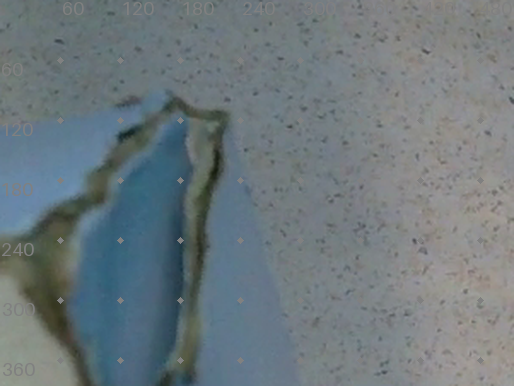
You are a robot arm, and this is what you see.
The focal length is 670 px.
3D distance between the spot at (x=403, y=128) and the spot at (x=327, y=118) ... 43 mm
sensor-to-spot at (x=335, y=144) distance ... 371 mm
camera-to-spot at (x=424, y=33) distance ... 392 mm
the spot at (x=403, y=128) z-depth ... 375 mm
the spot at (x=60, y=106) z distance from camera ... 371 mm
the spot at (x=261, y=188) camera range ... 362 mm
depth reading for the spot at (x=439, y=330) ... 343 mm
